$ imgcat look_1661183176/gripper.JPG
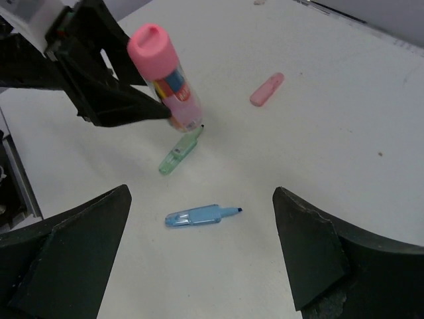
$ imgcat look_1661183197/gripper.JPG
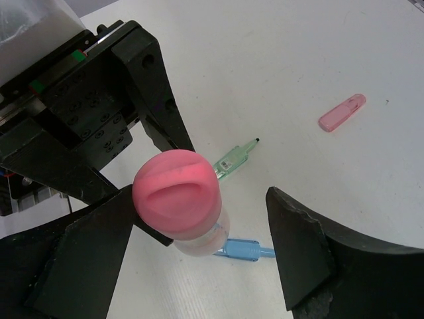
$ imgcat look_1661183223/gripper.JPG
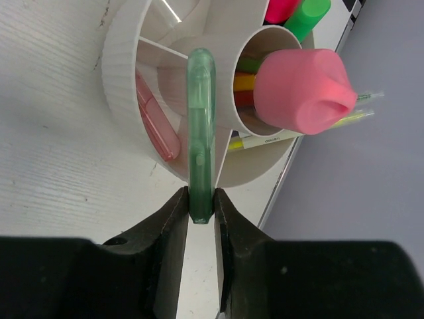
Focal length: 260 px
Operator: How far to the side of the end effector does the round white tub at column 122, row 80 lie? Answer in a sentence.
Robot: The off-center distance of the round white tub at column 122, row 80 from the gripper centerline is 4.3 cm to the left.
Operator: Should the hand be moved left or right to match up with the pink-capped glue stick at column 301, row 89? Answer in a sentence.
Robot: To reach the pink-capped glue stick at column 301, row 89, the hand has to go right.
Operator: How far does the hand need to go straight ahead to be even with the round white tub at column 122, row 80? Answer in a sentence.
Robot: The fingertips would come level with the round white tub at column 122, row 80 after a forward move of 4.3 cm.
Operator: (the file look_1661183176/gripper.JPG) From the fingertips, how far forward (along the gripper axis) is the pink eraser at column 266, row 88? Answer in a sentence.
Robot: Ignoring sideways offset, the pink eraser at column 266, row 88 is ahead of the fingertips along the gripper's axis by 32.9 cm.
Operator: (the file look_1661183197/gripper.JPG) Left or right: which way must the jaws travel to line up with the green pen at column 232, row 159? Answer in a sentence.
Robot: To line up with the green pen at column 232, row 159, the gripper must shift right.
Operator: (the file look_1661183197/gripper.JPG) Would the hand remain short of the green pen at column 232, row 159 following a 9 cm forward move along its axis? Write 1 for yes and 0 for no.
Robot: 1
